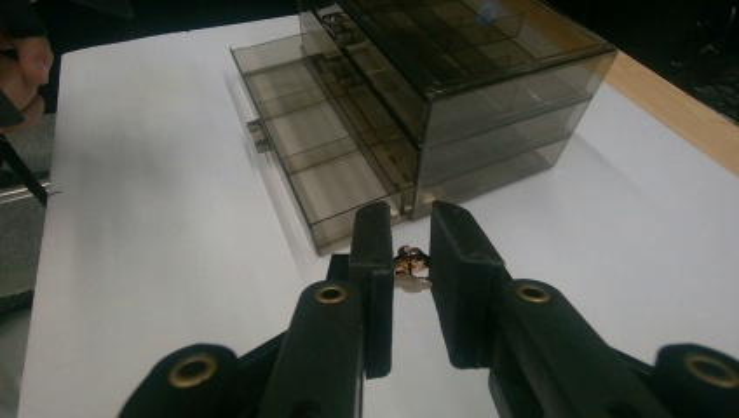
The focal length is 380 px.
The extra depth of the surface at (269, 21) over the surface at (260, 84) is 3.2 inches.
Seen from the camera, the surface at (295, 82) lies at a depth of 14.6 inches.
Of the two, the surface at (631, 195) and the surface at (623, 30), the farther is the surface at (623, 30).
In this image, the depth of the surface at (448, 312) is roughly 3.2 inches.
